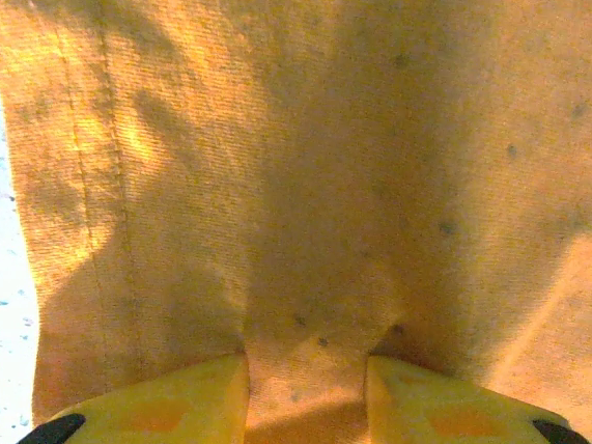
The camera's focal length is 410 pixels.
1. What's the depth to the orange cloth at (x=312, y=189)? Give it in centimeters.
8.0
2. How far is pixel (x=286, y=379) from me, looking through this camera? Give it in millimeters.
92
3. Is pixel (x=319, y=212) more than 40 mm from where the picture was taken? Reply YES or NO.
YES
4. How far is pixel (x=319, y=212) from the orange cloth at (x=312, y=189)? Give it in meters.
0.005
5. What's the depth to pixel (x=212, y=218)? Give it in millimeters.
81
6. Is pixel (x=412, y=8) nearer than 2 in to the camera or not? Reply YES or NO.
NO
